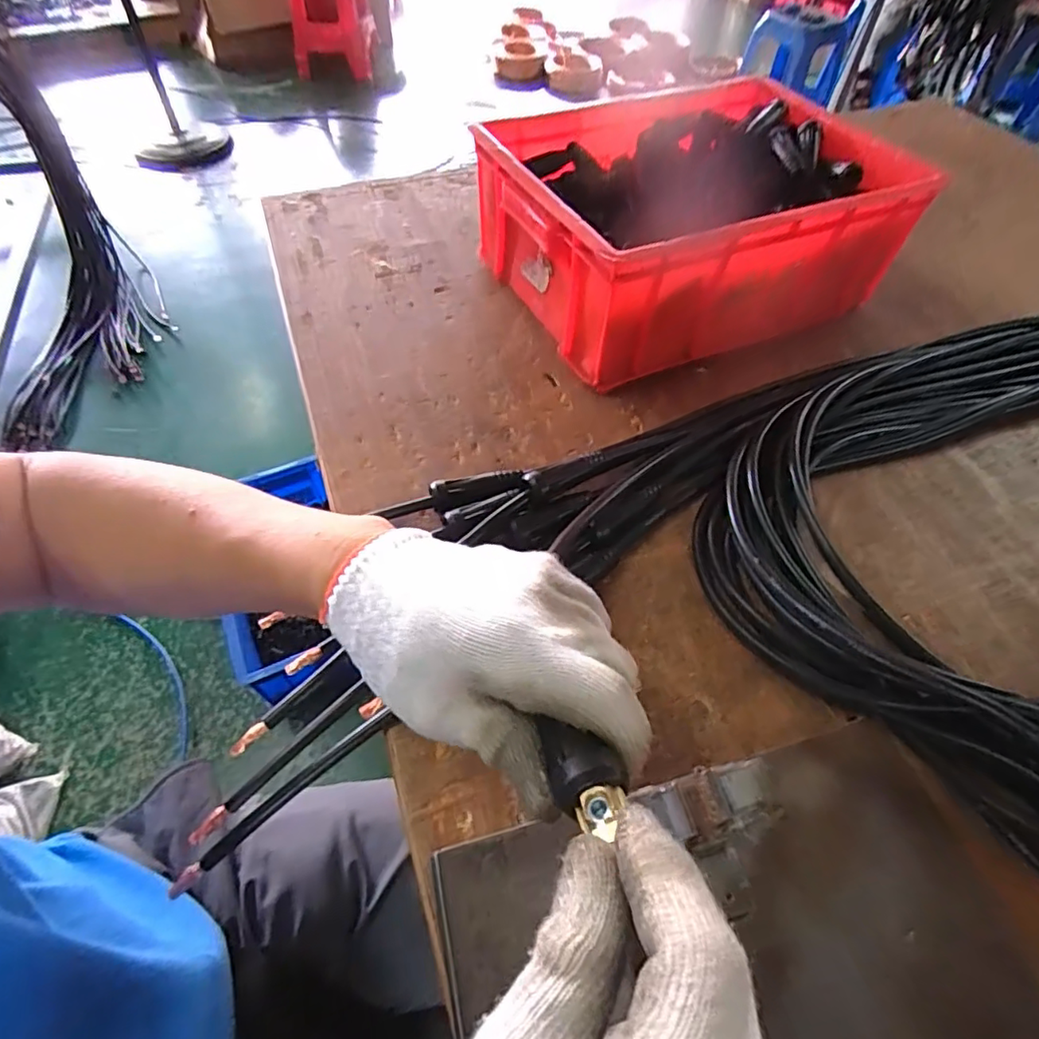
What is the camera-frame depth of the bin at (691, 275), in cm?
65.0
